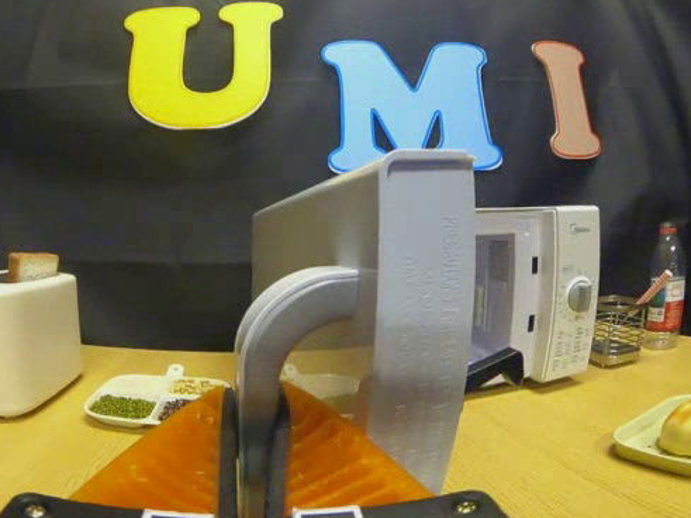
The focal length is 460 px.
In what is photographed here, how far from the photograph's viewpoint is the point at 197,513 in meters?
0.07

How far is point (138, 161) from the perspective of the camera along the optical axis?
0.72m

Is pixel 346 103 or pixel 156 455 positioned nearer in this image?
pixel 156 455

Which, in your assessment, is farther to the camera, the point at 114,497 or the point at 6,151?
the point at 6,151

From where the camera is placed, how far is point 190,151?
2.424 feet

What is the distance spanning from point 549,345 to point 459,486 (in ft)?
0.81

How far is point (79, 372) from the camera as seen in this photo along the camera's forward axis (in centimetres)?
51.3

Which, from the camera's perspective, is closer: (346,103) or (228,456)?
(228,456)

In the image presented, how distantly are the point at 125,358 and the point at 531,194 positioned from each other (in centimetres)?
78.5

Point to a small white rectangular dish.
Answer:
(676, 458)

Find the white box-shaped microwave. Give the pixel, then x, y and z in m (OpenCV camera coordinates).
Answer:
(548,287), at (0.231, 0.042, 0.488)

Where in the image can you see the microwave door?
[386,301]

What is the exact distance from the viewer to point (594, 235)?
0.48 m

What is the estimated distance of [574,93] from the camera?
33.71 inches

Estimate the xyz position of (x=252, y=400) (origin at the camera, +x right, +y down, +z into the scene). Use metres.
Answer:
(-0.025, 0.047, 0.125)

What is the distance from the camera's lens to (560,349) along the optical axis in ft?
1.61

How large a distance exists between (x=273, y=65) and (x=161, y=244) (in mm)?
426

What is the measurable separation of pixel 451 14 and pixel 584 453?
0.91 m

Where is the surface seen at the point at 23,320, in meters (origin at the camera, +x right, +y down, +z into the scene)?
(-0.317, 0.082, 0.379)

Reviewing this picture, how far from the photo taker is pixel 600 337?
0.59 meters
